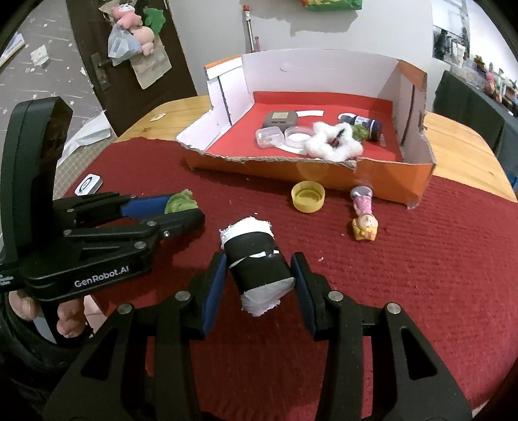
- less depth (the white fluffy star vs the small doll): the small doll
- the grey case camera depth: 26 centimetres
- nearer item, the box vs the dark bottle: the box
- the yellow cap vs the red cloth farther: the yellow cap
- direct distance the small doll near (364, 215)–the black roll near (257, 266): 10 centimetres
